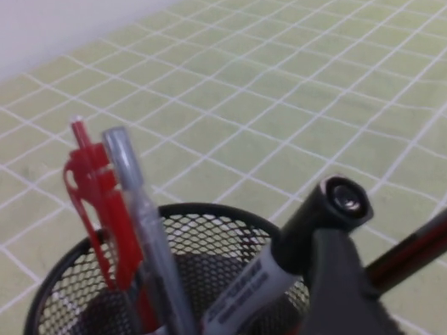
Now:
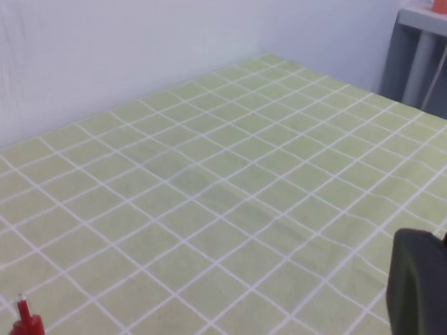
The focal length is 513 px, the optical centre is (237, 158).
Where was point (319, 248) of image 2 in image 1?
[397, 115]
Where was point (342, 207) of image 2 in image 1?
[412, 75]
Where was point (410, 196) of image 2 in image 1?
out of view
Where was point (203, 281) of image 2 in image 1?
[275, 160]
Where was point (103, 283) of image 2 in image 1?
[166, 175]
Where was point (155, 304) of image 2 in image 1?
[228, 187]
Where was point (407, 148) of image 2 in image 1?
out of view
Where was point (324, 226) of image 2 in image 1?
[396, 94]
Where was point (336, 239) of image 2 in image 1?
[414, 105]
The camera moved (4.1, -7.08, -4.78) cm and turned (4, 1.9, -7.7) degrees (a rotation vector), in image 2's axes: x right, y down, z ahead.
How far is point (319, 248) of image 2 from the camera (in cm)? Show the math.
Match in image 1: (397, 115)
Lens distortion: small
Corrected for the turn = (397, 115) rotated by (-4, -1.9, 7.7) degrees = (380, 171)
Shift in y = 171 - 248 = -77 px
Pixels from centre = 171 - 158 = 13 px
Depth = (focal length * move down - pixels from centre * move ahead) / shift = (513 * (-7.08) - 13 * (-4.78)) / (-77) = (-3632.04 - (-62.14)) / (-77) = -3569.9 / (-77) = 46.4 cm
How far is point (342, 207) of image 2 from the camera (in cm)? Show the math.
Match in image 1: (412, 75)
Lens distortion: small
Corrected for the turn = (412, 75) rotated by (-4, -1.9, 7.7) degrees = (399, 135)
Shift in y = 135 - 207 = -72 px
Pixels from centre = 135 - 158 = -23 px
Depth = (focal length * move down - pixels from centre * move ahead) / shift = (513 * (-7.08) - (-23) * (-4.78)) / (-72) = (-3632.04 - 109.94) / (-72) = -3741.98 / (-72) = 52.0 cm
